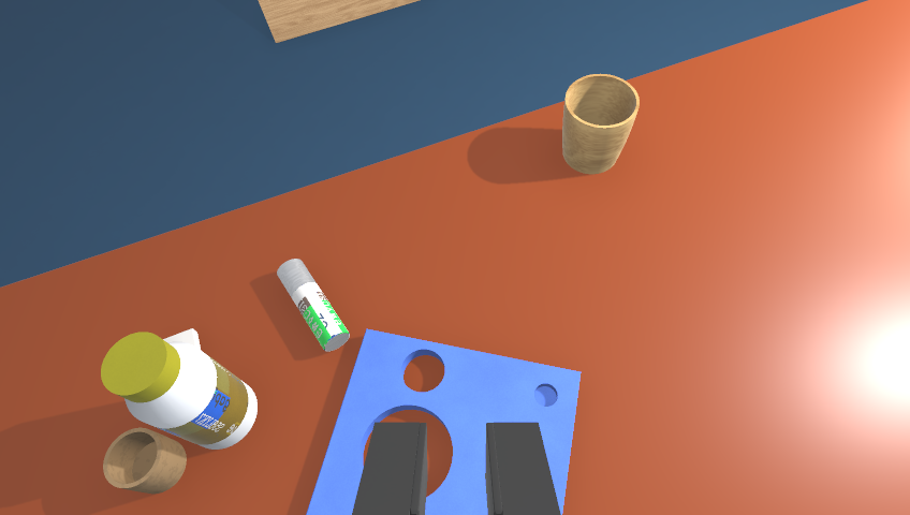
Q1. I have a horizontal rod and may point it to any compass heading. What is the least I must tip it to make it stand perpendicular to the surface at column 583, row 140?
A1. Approximately 3°

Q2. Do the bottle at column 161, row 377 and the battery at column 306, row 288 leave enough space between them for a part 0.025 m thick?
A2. Yep

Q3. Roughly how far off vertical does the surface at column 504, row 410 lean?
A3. Approximately 90°

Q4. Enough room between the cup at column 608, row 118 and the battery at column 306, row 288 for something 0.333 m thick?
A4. Nope

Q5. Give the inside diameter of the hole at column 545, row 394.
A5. Approximately 0.013 m

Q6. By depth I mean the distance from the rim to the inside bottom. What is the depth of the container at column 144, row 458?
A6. Approximately 0.023 m

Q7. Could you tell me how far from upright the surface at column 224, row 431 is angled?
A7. Approximately 0°

